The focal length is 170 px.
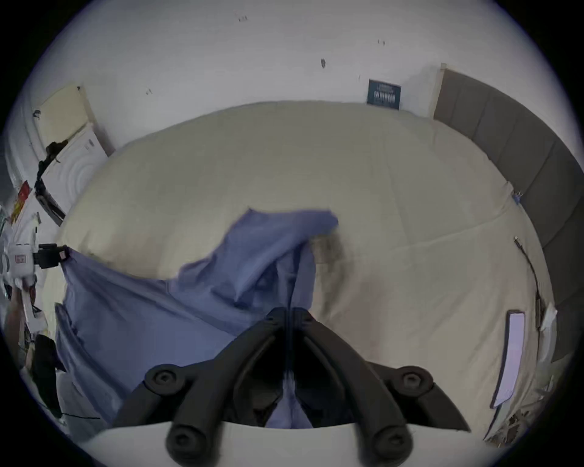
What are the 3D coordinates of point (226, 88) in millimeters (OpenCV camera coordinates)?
(-328, -727, 624)

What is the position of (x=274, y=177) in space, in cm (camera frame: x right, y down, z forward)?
(-2.9, -9.1, 26.8)

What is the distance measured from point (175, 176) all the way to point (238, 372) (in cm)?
38.1

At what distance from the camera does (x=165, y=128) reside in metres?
0.627

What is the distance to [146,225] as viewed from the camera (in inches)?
9.08

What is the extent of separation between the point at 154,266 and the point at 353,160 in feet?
1.213

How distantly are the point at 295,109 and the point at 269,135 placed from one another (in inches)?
9.98

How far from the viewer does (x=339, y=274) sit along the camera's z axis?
177 millimetres

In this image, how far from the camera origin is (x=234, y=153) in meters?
0.327

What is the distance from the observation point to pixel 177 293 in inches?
6.40

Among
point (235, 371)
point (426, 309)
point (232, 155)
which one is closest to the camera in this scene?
point (235, 371)

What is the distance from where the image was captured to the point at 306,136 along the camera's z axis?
350mm

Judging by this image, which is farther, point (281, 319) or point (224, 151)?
point (224, 151)

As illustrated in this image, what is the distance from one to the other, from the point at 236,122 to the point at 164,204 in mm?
366

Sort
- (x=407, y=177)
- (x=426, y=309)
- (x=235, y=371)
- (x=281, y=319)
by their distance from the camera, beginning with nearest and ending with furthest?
1. (x=235, y=371)
2. (x=281, y=319)
3. (x=426, y=309)
4. (x=407, y=177)

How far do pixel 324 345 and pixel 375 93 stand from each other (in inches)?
39.27

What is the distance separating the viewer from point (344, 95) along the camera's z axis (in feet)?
2.107

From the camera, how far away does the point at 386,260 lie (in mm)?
181

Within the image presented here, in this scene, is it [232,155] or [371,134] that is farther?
[371,134]

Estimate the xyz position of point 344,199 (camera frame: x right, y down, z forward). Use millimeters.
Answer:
(74, -49, 234)

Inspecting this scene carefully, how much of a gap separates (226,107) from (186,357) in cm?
100.6

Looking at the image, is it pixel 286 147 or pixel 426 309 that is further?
pixel 286 147

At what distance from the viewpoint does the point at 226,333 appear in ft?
0.477
